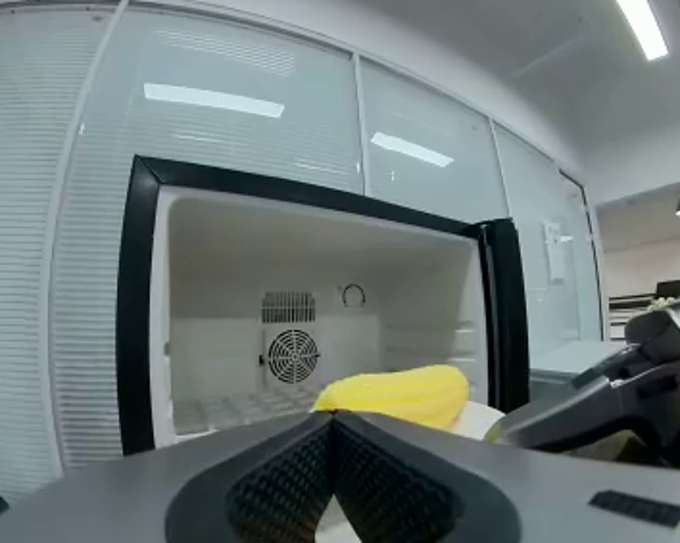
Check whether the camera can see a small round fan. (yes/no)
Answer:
yes
